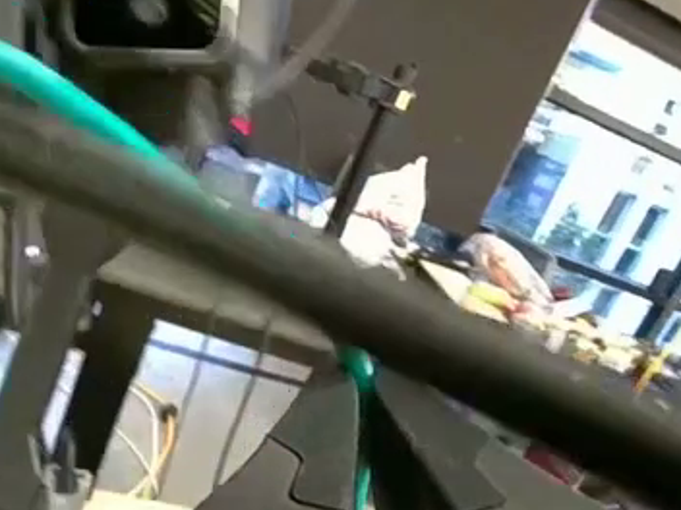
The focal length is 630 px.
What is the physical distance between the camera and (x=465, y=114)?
11.304ft

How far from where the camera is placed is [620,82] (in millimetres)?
3642

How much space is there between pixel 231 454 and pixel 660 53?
318.0cm

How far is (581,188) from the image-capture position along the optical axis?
3.855m

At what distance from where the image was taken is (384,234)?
3.032 metres

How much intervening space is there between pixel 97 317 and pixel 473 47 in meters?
2.968

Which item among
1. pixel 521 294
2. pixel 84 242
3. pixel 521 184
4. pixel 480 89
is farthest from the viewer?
pixel 521 184

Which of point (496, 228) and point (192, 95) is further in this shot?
point (496, 228)

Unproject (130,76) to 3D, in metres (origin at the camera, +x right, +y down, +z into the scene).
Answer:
(-0.053, -0.045, 0.156)

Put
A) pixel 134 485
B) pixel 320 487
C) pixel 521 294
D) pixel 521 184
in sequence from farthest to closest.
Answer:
pixel 521 184 → pixel 521 294 → pixel 134 485 → pixel 320 487

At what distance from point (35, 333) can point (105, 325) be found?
1.035 feet

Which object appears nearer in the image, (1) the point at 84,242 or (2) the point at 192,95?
(2) the point at 192,95

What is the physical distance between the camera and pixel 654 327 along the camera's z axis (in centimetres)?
423.1

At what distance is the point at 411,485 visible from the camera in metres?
0.072

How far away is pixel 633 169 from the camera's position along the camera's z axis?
3.867 metres

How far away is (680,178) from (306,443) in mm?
4400

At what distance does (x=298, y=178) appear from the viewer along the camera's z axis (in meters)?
3.301

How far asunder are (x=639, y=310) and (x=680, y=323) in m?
0.338

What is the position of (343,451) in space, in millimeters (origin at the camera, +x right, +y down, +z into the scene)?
(0, 23, 71)

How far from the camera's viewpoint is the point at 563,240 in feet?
12.916

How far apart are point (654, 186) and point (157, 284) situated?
12.492 ft

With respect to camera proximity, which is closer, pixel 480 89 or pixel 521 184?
pixel 480 89

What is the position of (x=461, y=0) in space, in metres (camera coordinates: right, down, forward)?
(0.610, -1.294, 3.264)
